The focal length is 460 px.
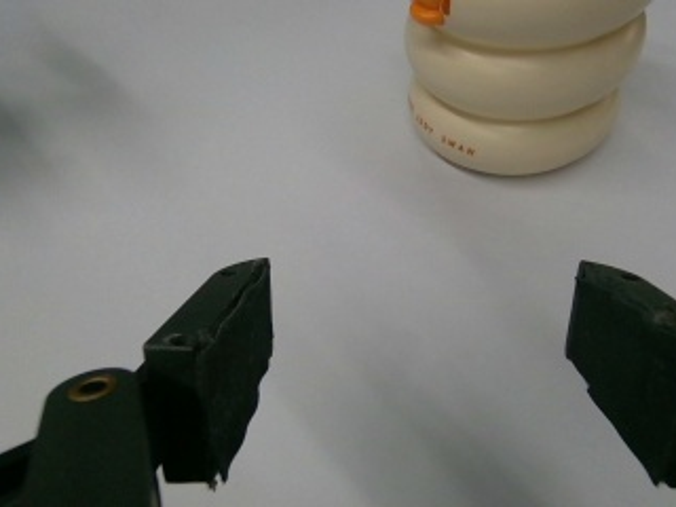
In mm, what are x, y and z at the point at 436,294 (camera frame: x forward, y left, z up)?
(189, -41, -17)

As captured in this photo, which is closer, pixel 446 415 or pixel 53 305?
pixel 446 415

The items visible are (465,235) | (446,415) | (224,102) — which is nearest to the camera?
(446,415)

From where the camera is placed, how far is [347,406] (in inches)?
6.71

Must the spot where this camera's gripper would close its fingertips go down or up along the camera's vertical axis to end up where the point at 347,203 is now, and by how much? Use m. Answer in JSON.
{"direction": "up", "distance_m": 0.031}

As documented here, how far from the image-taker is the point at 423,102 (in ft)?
0.710

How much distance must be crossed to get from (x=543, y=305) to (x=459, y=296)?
0.109ft

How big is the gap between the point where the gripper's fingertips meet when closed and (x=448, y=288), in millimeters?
84

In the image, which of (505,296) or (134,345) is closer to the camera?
(505,296)

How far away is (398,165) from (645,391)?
181 millimetres

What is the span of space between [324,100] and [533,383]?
0.202 meters

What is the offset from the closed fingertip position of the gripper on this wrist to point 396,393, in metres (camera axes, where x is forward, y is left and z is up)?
(0.058, -0.004, -0.046)

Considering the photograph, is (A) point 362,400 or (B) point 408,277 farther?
(B) point 408,277

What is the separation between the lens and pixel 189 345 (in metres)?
0.070

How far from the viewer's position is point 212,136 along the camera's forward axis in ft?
0.928

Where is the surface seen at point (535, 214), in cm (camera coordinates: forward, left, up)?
(20.2, -9.0, 1.8)

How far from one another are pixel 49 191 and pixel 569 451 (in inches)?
11.76

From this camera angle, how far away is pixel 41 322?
225mm

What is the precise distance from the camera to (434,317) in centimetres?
18.3

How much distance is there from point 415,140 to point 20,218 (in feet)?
0.740

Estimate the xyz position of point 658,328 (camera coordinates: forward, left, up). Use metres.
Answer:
(0.068, -0.050, -0.012)

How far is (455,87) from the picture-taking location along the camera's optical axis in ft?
0.612

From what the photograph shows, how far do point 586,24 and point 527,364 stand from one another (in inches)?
4.83

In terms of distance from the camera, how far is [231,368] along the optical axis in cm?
7.8

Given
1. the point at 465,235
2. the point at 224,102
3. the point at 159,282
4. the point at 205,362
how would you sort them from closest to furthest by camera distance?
the point at 205,362, the point at 465,235, the point at 159,282, the point at 224,102

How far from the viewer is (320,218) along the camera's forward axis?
0.227 m

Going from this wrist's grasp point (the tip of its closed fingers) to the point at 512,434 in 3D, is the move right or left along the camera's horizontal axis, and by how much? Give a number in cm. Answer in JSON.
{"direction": "right", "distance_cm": 4.2}
